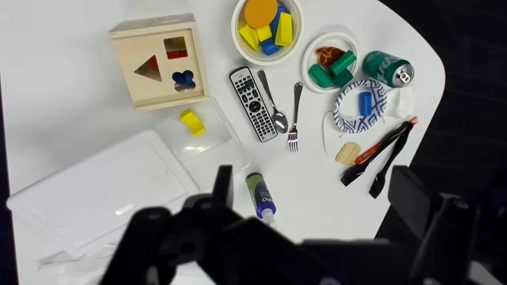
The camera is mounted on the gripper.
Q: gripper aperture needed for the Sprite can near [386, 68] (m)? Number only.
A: 0.065
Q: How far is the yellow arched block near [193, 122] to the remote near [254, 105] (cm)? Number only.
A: 15.4
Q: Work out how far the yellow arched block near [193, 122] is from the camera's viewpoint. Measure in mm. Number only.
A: 682
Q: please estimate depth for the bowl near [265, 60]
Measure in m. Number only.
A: 0.625
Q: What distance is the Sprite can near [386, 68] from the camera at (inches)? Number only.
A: 25.9
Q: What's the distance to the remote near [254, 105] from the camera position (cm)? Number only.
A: 71.0
